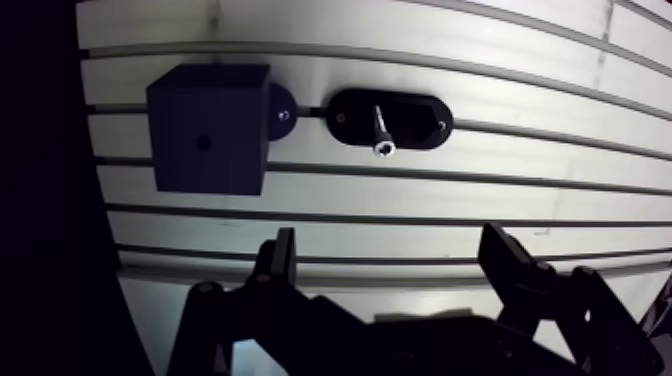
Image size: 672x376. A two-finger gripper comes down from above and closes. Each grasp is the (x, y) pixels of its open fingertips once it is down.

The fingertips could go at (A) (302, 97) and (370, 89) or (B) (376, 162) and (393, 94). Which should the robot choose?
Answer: B

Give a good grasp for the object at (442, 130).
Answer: [[378, 167], [385, 84]]

